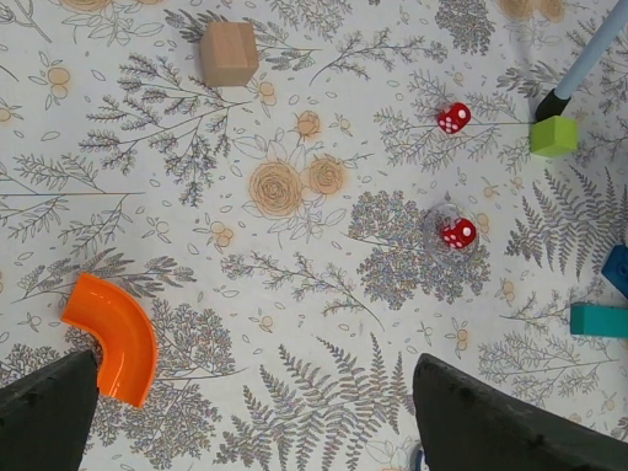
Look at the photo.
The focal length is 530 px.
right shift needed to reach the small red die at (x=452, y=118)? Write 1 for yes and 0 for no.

1

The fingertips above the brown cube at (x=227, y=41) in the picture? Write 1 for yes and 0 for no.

0.

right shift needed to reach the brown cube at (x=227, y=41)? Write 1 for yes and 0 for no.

0

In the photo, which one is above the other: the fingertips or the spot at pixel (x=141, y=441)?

The fingertips appear above the spot at pixel (x=141, y=441) in the photo.

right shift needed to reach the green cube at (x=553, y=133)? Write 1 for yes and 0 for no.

1

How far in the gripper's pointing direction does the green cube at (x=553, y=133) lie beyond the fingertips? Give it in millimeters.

Around 296 millimeters to go.

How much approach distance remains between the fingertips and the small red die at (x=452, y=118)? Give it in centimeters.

28.4 centimeters or so.

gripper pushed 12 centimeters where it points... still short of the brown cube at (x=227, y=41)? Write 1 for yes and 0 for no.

1

